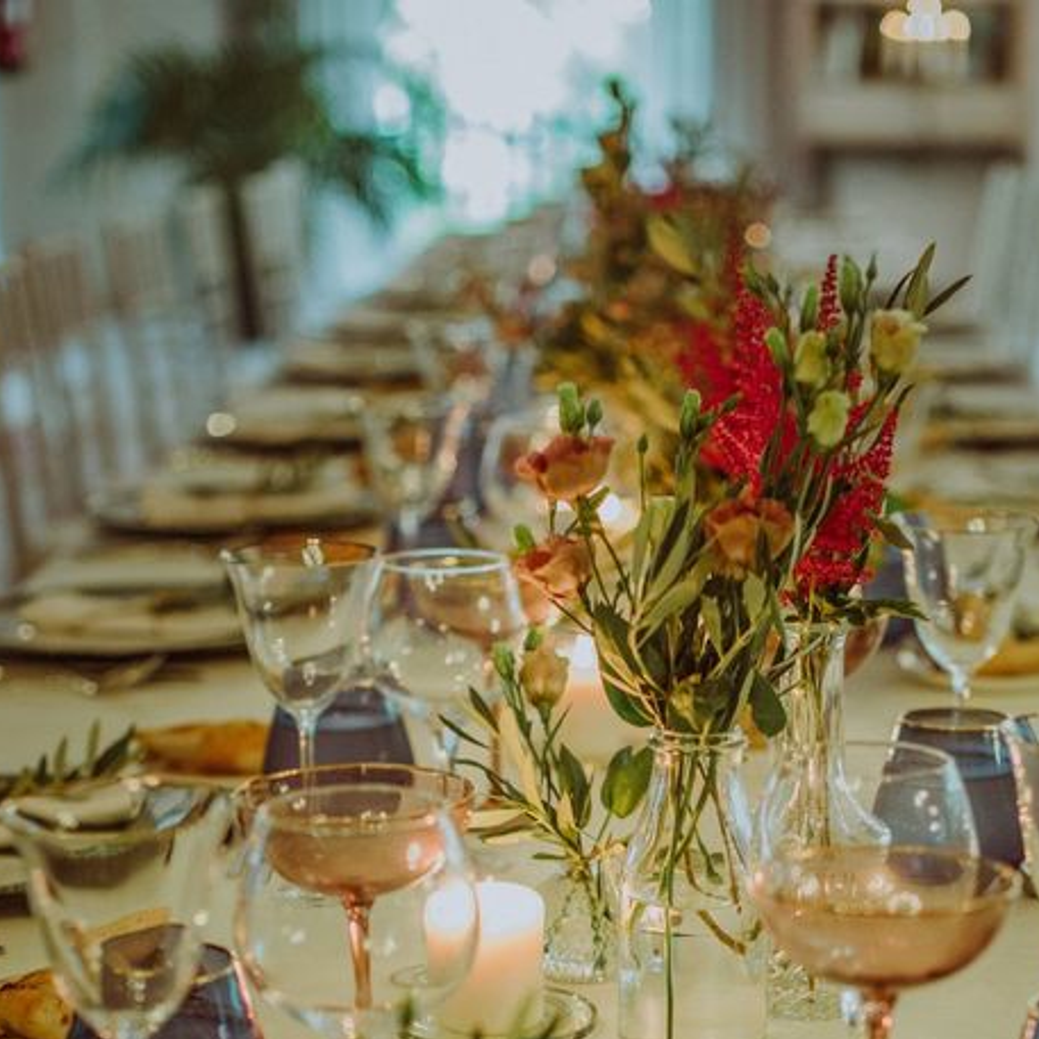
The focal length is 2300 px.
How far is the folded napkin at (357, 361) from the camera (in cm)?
398.0
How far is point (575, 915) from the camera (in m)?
1.247
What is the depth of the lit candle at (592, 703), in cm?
153.2
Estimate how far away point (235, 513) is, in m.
2.619
